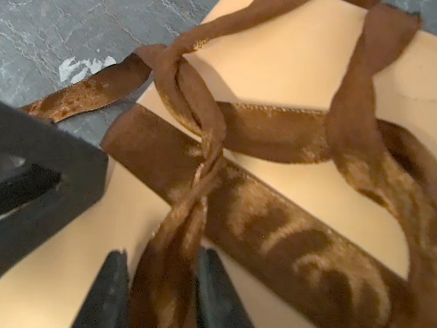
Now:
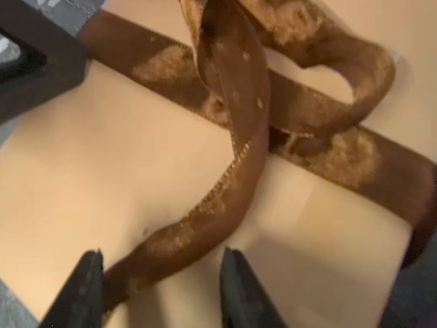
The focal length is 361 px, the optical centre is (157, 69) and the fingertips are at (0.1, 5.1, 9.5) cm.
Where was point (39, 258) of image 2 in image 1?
out of view
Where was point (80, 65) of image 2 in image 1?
[100, 176]
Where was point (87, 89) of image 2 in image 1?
[108, 202]
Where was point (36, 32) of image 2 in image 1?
[48, 151]
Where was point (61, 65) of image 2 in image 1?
[77, 182]
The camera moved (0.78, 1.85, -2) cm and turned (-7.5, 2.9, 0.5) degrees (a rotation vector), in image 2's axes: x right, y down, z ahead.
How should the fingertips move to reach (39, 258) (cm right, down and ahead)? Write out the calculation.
In image 1: out of view, so can't triangulate
Depth by eye ≈ 11.2 cm
Right of the camera ≈ -3.7 cm
Down from the camera ≈ 5.5 cm
From the fingertips = (right, down, depth) - fingertips = (-3.7, 5.5, 11.2) - (0.1, 5.1, 9.5) = (-3.8, 0.4, 1.7) cm
Between the fingers? maybe
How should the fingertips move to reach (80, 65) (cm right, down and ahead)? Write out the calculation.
In image 1: (100, 176)
Lens distortion: small, but non-square pixels can throw off triangulation
Depth by eye ≈ 13.1 cm
Right of the camera = (x - centre x) × depth / focal length = (80 - 157) × 13.1 / 361 = -2.8 cm
Down from the camera = (y - centre y) × depth / focal length = (65 - 69) × 13.1 / 361 = -0.1 cm
From the fingertips = (right, down, depth) - fingertips = (-2.8, -0.1, 13.1) - (0.1, 5.1, 9.5) = (-2.9, -5.2, 3.6) cm
Between the fingers? no
